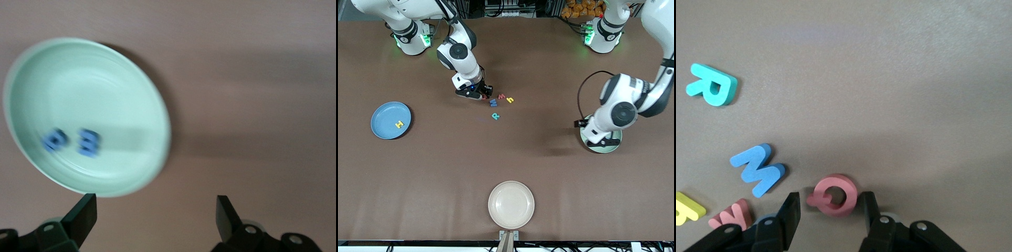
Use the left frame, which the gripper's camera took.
[request] 3.1 in forward along the gripper axis — would that still leave it short of the round pale green plastic plate at (x=87, y=116)? Yes or no?
[reply] Yes
[request] side-to-side offset of the round pale green plastic plate at (x=87, y=116) from fingertips
[reply] Left: 3.8 in
